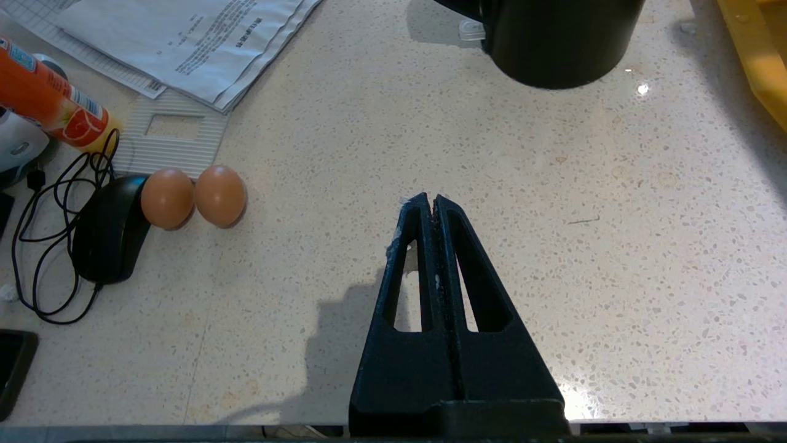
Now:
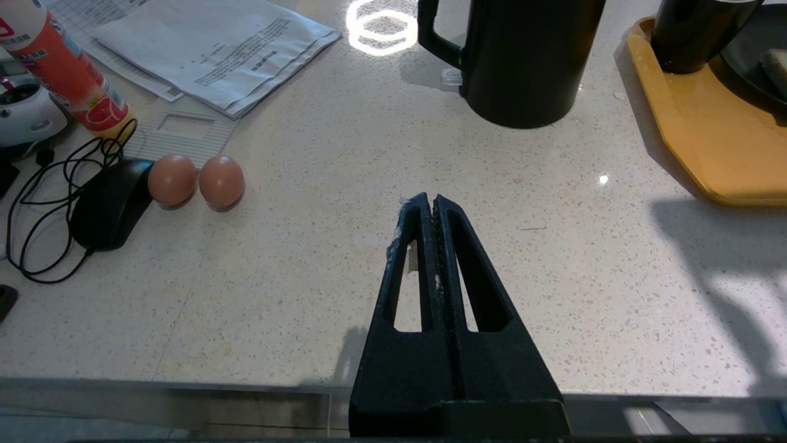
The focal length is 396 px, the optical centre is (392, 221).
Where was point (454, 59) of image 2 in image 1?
[473, 10]
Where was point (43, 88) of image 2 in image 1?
[9, 110]
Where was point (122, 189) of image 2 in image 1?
[117, 216]
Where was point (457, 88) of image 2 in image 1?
[479, 43]
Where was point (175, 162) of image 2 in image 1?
[167, 179]
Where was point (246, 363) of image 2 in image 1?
[274, 402]
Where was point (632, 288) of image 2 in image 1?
[709, 289]
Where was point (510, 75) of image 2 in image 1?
[547, 27]
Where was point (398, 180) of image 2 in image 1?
[419, 172]
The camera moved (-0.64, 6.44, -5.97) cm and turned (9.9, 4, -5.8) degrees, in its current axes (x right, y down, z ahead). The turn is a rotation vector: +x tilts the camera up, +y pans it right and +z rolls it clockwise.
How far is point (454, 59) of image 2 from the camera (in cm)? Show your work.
Same point in image 1: (473, 10)
Lens distortion: small
With the camera's turn undone = (473, 10) rotated by (-9.9, -4, 5.8) degrees = (456, 100)
Shift in y = 100 - 59 = 41 px
Pixels from centre = 100 - 221 = -121 px
Depth = (focal length · move down - pixels from centre · move ahead) / shift = (396 · 6.44 - (-121) · (-5.97)) / 41 = (2550.24 - 722.37) / 41 = 1827.87 / 41 = 44.6 cm
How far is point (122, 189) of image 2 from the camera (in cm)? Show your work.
Same point in image 1: (117, 216)
Lens distortion: small
With the camera's turn undone = (117, 216) rotated by (-9.9, -4, 5.8) degrees = (70, 255)
Shift in y = 255 - 189 = 66 px
Pixels from centre = 255 - 221 = 34 px
Depth = (focal length · move down - pixels from centre · move ahead) / shift = (396 · 6.44 - 34 · (-5.97)) / 66 = (2550.24 - (-202.98)) / 66 = 2753.22 / 66 = 41.7 cm
